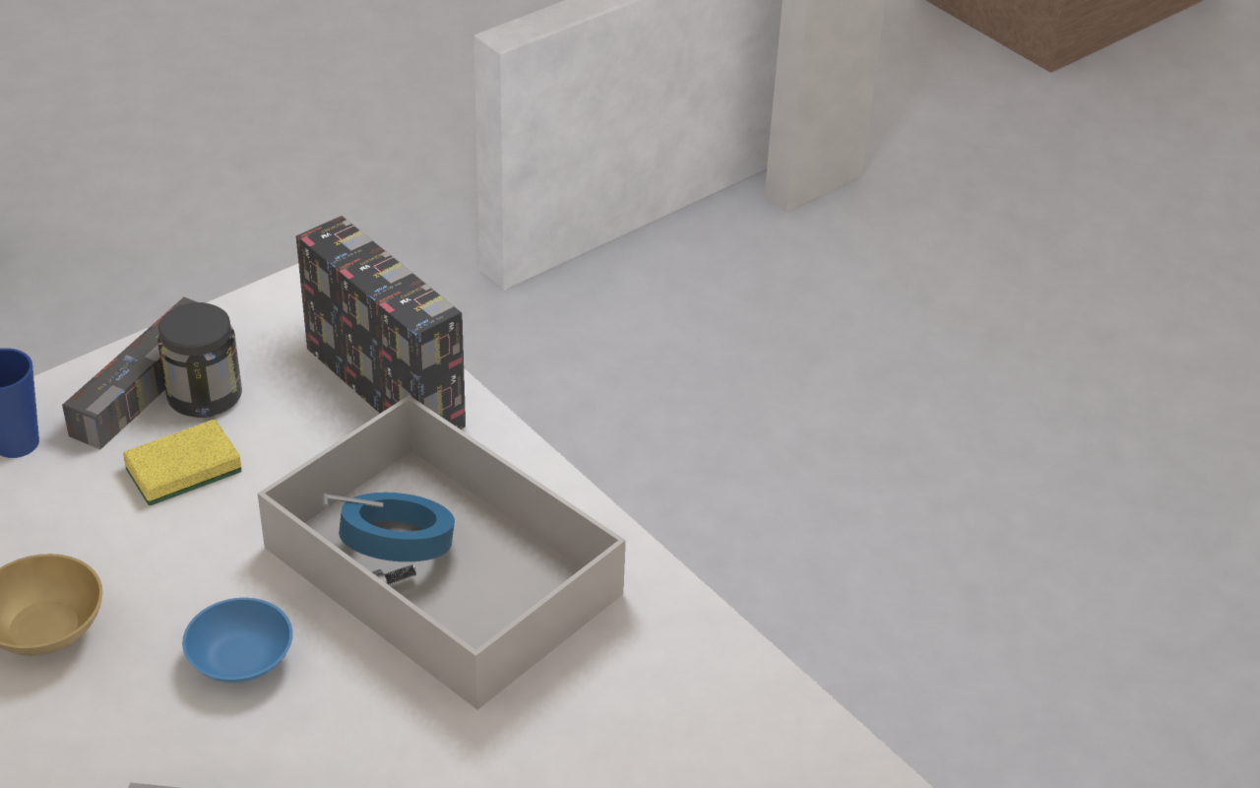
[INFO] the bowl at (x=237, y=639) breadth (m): 0.10
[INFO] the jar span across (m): 0.08
